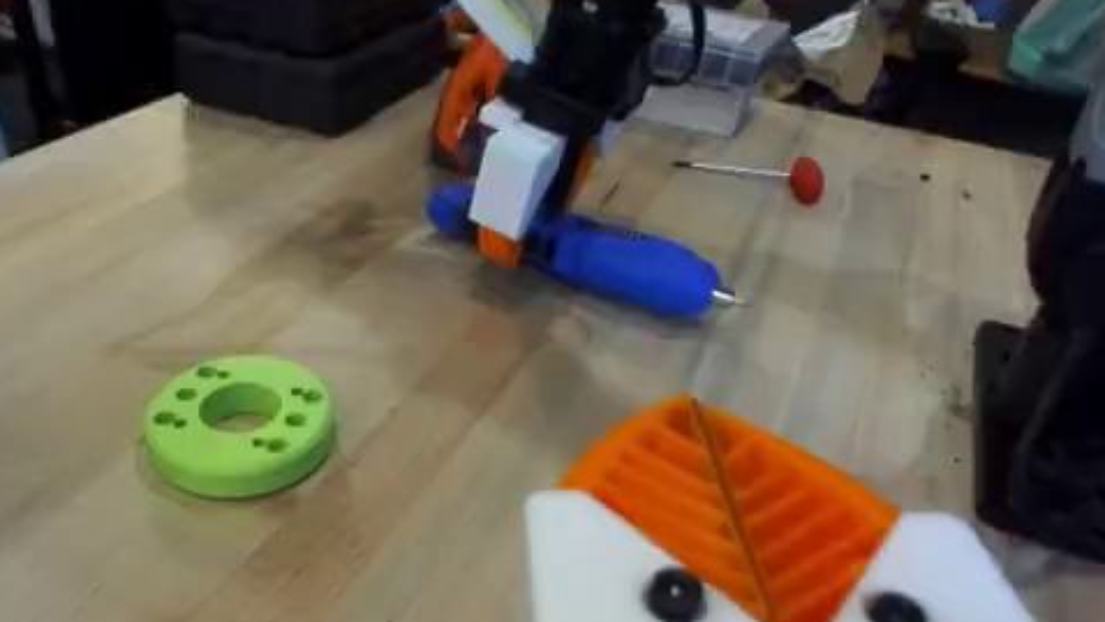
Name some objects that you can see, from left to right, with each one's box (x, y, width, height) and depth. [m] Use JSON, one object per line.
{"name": "green plastic ring", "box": [143, 356, 192, 141], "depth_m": 0.384}
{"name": "black tool case", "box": [176, 14, 270, 120], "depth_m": 0.709}
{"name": "red screwdriver", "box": [675, 157, 150, 49], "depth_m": 0.695}

